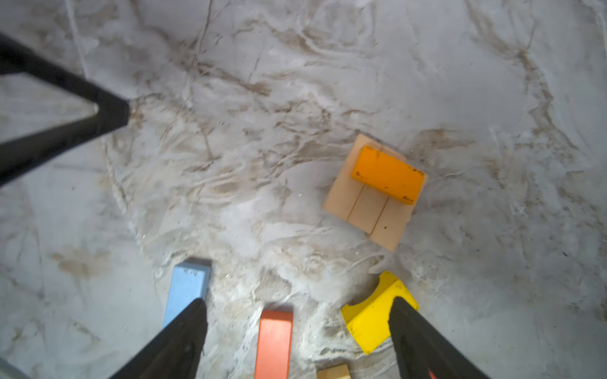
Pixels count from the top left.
Q1. Along whichever side is longest, how long is the orange oblong block at (384,172)?
A1. About 60 millimeters.

Q2. Hey, how wide's the orange oblong block at (384,172)?
A2. It's about 30 millimeters across.

Q3. Between the blue block at (190,278) and the orange oblong block at (384,172), how far is it?
A3. They're about 192 millimeters apart.

